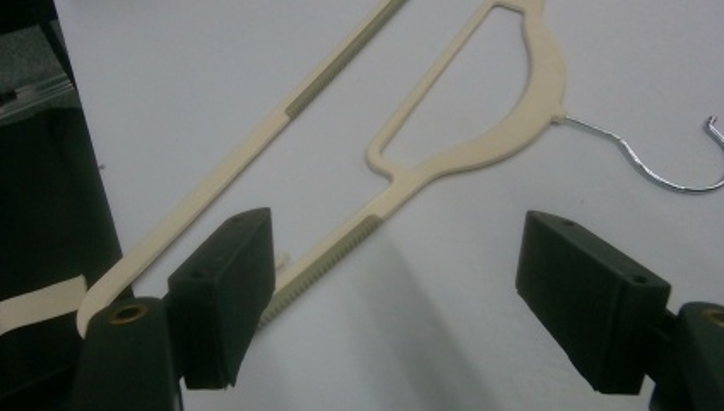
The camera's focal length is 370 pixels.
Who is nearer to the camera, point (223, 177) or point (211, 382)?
The closer one is point (211, 382).
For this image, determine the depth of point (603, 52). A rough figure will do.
I'd estimate 214 mm.
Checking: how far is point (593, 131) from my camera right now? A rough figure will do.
Depth: 189 mm.
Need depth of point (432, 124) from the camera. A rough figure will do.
About 197 mm.
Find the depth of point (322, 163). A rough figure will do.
About 189 mm.
